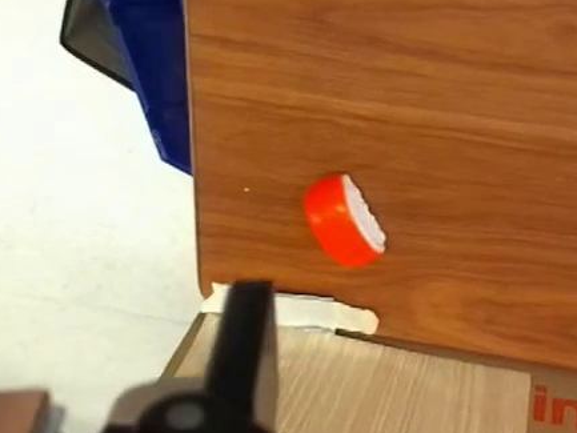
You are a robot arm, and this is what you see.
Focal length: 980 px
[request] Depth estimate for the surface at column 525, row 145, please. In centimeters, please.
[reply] about 53.9 cm
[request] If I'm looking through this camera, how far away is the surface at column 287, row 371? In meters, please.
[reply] about 0.630 m
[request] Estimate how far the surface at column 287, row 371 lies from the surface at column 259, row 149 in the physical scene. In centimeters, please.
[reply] about 14.4 cm
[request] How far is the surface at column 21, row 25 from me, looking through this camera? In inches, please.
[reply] about 63.2 in
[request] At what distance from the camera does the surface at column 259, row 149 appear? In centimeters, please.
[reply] about 59.9 cm
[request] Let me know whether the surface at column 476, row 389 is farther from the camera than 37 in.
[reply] no
